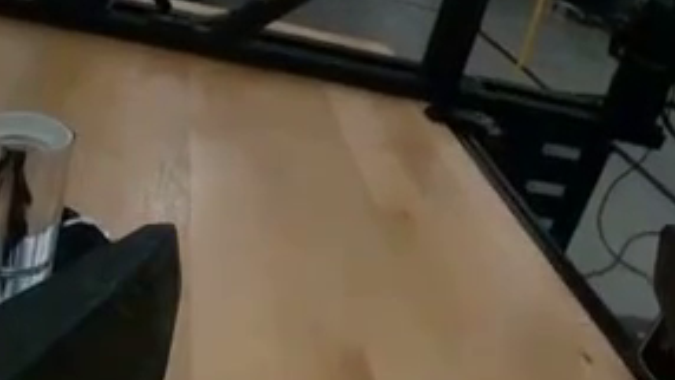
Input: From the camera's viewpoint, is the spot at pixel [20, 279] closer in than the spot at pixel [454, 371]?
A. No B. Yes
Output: B
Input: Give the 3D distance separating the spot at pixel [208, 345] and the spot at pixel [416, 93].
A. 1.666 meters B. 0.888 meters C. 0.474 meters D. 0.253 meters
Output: C
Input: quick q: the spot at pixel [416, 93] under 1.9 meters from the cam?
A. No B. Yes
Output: B
